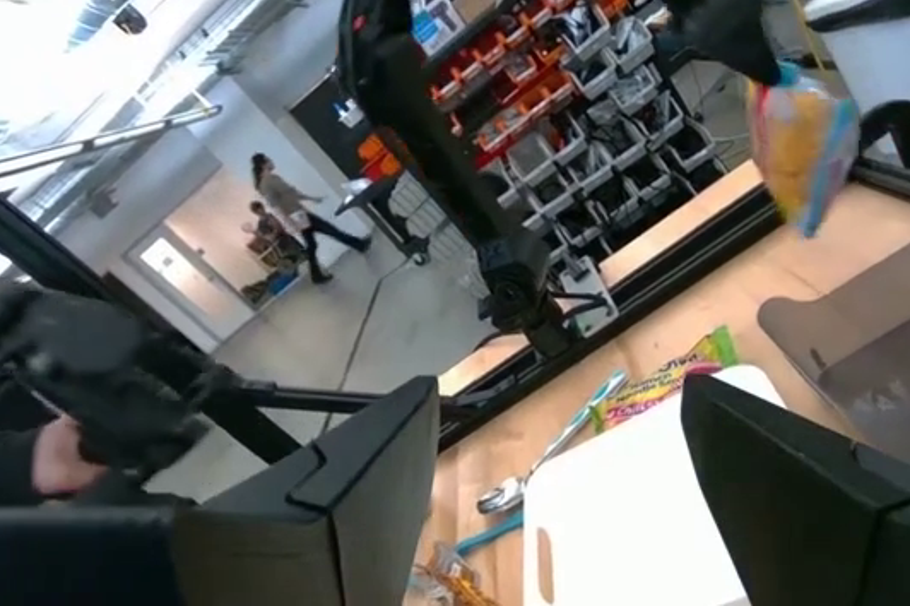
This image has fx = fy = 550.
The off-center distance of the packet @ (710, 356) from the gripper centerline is seventeen centimetres to the right.
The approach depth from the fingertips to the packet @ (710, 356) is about thirty-four centimetres.
